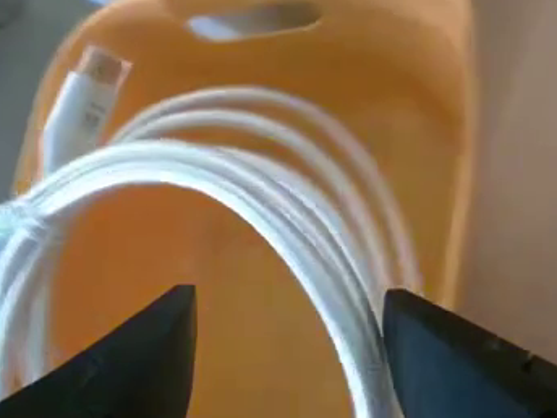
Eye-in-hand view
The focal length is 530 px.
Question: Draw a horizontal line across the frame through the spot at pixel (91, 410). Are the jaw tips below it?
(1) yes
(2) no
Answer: 2

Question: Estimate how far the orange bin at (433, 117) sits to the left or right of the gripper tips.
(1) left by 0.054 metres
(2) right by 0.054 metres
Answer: 2

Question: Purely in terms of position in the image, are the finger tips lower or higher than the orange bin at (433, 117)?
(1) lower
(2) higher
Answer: 1

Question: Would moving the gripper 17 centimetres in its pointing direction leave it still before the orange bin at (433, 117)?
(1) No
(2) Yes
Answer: 1

